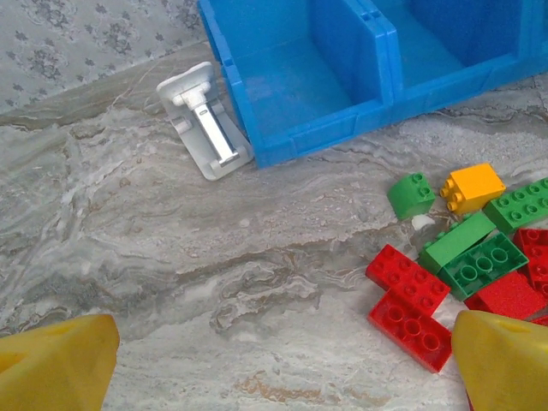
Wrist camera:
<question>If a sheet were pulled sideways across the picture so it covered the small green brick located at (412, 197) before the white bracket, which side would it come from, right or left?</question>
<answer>right</answer>
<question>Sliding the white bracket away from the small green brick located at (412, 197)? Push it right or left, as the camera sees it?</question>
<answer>left</answer>
